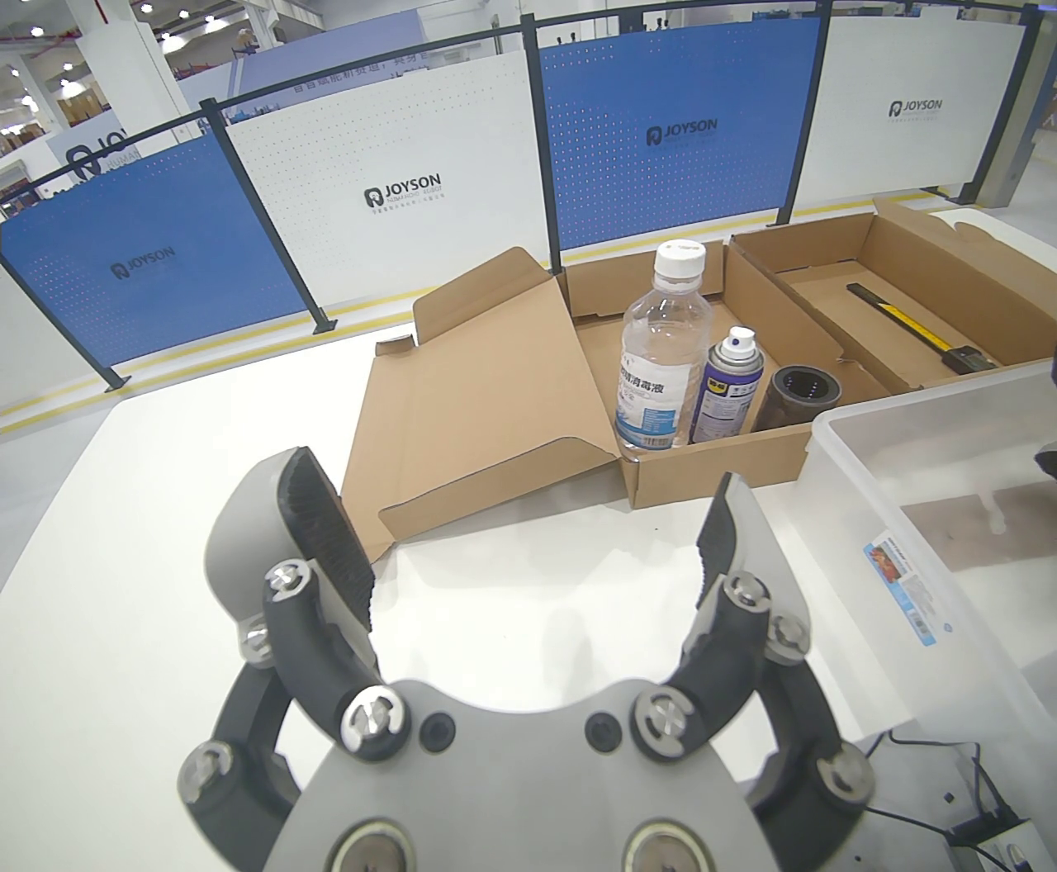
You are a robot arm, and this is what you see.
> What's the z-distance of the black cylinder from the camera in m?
It's about 0.317 m away.
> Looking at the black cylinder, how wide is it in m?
Around 0.056 m across.
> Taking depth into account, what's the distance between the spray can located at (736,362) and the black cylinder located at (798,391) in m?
I get 0.071 m.
